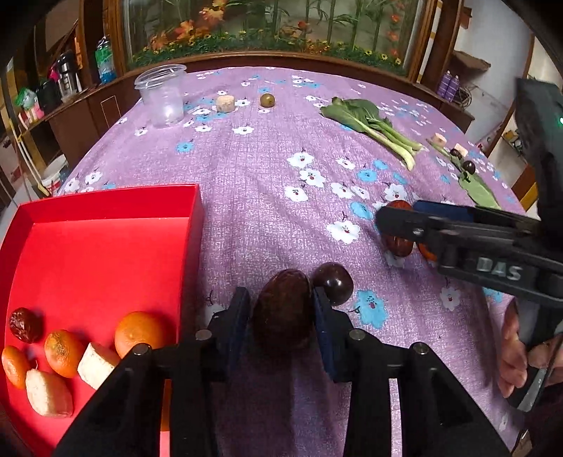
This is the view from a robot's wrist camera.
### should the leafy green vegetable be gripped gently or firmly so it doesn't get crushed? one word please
gently

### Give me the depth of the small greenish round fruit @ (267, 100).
11.3in

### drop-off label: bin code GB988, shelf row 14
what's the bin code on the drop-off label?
GB988

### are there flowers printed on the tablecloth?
yes, there are

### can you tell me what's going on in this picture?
a black gripper is reaching for a dark brown fruit on a table with a flowery cloth, while another gripper is held on the right and a red box with some food pieces sits on the left.

